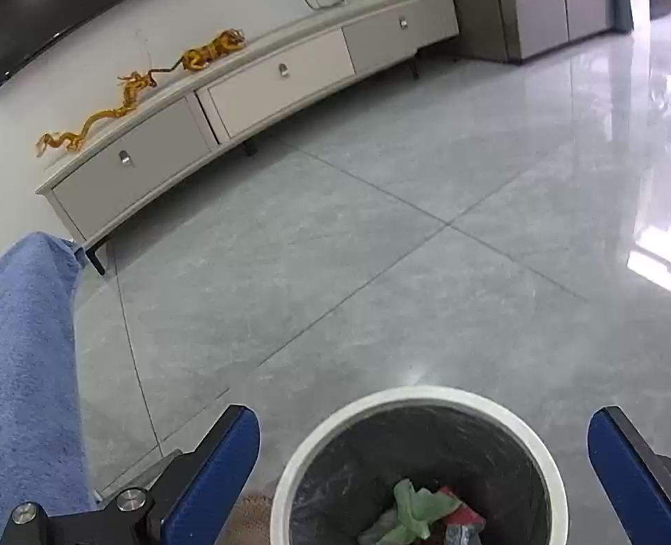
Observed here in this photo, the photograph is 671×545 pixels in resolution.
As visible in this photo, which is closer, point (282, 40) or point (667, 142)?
point (667, 142)

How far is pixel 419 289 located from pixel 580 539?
546 mm

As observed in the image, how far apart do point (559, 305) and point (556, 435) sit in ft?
0.836

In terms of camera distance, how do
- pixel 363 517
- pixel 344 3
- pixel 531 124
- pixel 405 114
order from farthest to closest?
1. pixel 344 3
2. pixel 405 114
3. pixel 531 124
4. pixel 363 517

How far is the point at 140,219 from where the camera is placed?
160.5 centimetres

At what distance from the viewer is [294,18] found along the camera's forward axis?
1609 mm

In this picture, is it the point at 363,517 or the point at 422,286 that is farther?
the point at 422,286

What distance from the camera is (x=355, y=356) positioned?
0.762 m

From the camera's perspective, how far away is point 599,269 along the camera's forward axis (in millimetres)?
700

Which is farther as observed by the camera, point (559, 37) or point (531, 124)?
point (559, 37)

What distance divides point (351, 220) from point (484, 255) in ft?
1.214

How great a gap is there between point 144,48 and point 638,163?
171.1 centimetres

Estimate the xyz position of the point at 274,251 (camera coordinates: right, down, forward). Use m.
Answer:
(-0.157, -0.055, 1.097)

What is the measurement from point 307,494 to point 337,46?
61.33 inches

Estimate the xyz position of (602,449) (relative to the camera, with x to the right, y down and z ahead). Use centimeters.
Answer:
(6.7, 4.6, 8.8)

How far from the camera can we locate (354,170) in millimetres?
1266

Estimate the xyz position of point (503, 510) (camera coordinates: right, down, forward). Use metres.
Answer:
(0.163, 0.246, 0.365)

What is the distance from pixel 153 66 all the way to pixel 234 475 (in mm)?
1724

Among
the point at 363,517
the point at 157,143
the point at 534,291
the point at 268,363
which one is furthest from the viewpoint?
the point at 157,143

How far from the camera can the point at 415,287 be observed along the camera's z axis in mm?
835

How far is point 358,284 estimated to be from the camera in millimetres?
895

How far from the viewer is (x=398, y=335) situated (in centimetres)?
76.2

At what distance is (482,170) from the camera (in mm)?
1065
